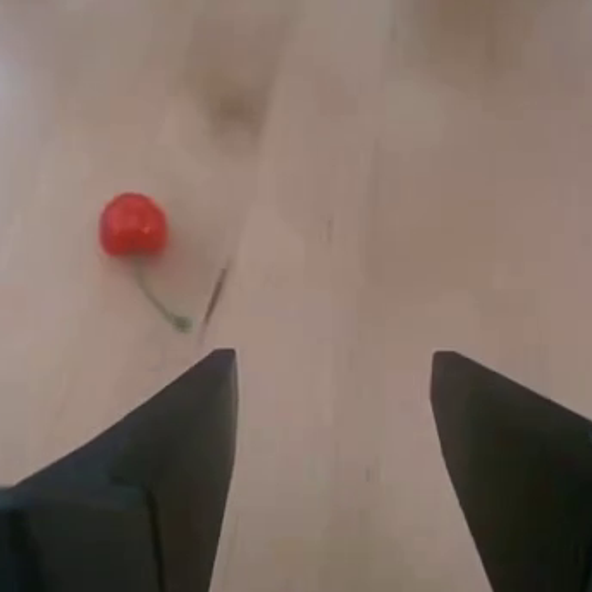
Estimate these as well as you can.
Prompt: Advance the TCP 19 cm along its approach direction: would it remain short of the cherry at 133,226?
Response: nope

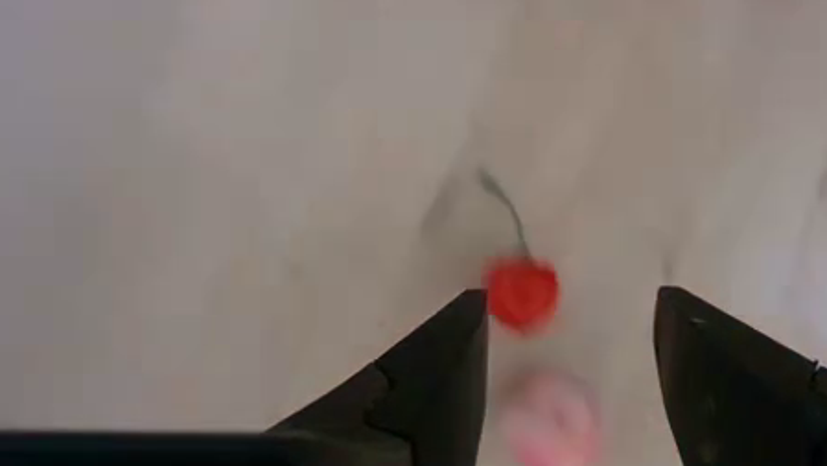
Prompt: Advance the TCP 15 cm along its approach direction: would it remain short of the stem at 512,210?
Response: nope

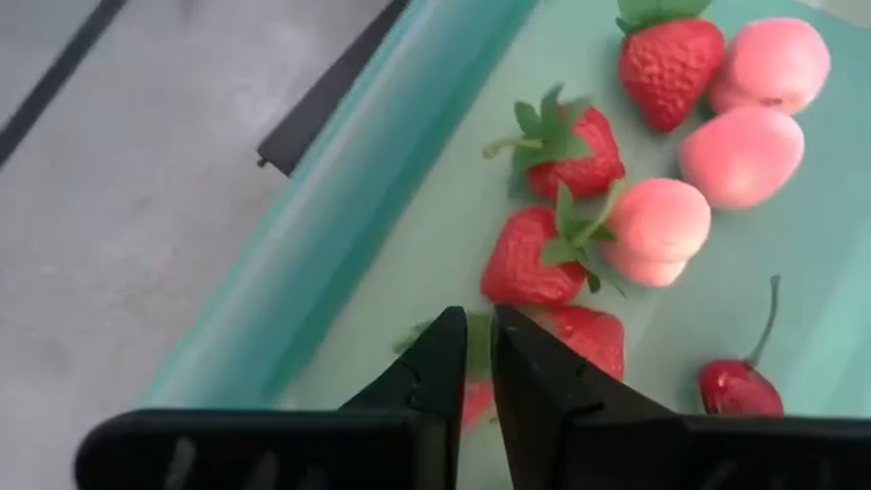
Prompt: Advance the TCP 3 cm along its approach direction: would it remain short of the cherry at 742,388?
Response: nope

